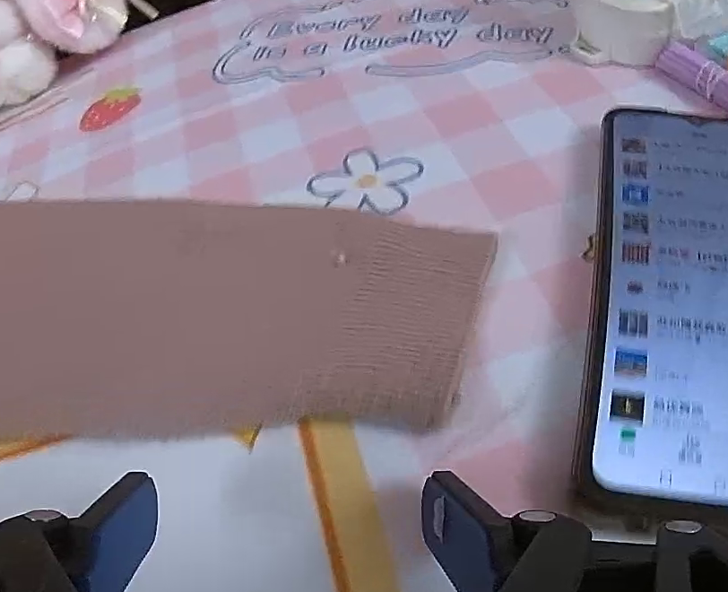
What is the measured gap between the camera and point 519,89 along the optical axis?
0.279 meters

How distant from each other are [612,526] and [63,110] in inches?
14.21

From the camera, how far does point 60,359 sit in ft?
0.733

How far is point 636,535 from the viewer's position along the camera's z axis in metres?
0.148

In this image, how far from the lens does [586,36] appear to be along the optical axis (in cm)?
28.3

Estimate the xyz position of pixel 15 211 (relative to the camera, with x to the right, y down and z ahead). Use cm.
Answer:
(-16.2, -4.2, 28.3)

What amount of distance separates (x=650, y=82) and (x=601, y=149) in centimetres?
7.0

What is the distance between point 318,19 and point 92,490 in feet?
0.943

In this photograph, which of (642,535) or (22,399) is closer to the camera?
(642,535)

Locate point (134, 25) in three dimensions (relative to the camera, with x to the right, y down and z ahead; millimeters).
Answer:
(-152, -188, 415)

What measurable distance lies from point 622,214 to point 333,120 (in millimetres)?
138

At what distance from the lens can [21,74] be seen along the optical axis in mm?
364

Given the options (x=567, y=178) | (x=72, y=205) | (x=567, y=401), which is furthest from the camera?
(x=72, y=205)

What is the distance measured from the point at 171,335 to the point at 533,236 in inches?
4.99

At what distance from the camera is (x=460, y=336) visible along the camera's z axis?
0.196 m

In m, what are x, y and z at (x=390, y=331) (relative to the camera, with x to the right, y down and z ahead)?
(0.008, 0.011, 0.202)

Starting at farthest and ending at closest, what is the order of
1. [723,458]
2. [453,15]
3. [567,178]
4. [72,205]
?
[453,15] → [72,205] → [567,178] → [723,458]

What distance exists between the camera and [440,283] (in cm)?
20.9

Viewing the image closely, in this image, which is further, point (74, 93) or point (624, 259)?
point (74, 93)

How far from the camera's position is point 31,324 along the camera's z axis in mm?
237

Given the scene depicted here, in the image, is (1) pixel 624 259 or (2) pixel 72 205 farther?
(2) pixel 72 205

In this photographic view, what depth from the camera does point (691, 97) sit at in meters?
0.256

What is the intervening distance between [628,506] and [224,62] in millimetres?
305
